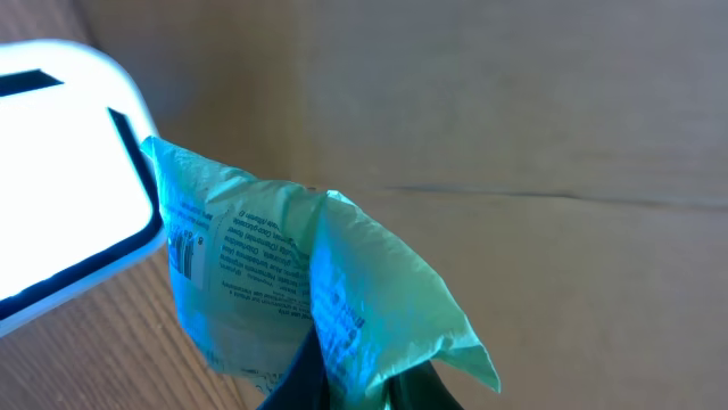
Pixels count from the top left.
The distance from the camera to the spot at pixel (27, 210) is 125 millimetres.
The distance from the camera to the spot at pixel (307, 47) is 184 millimetres.
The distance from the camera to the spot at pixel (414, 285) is 75 millimetres.
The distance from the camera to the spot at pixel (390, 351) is 66 millimetres.
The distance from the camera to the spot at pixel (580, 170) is 165 millimetres.
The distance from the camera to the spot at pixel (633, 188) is 160 millimetres.
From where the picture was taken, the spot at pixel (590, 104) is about 151 millimetres away.
